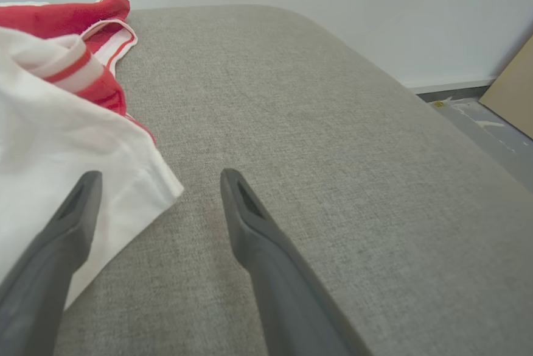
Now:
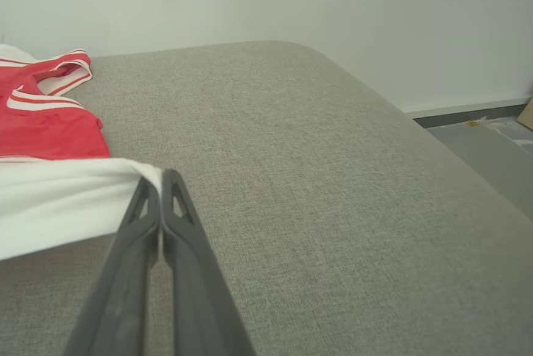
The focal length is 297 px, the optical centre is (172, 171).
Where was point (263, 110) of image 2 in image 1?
[269, 93]
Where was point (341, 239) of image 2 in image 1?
[405, 291]
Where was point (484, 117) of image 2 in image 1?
[449, 98]
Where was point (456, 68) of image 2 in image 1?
[431, 46]
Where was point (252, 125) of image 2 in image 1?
[259, 114]
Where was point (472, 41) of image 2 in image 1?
[450, 19]
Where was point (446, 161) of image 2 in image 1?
[489, 163]
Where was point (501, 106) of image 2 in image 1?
[465, 87]
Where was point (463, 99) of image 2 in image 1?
[433, 78]
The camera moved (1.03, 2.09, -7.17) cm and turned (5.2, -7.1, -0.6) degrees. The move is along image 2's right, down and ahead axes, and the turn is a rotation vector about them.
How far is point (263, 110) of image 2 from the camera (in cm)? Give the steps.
Match in image 1: (269, 93)
Lens distortion: small
With the camera's turn undone = (269, 93) rotated by (-5.2, 7.1, 0.6) degrees = (310, 119)
Parallax in x = 310 - 263 = 47 px
Pixels from centre = 310 - 172 = 138 px
Depth = (focal length * move right - pixels from centre * move ahead) / parallax = (297 * 1.03 - 138 * (-7.17)) / 47 = (305.91 - (-989.46)) / 47 = 1295.37 / 47 = 27.6 cm
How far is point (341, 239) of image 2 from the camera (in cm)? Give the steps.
Match in image 1: (405, 291)
Lens distortion: too large to triangulate
Estimated depth: about 17.4 cm
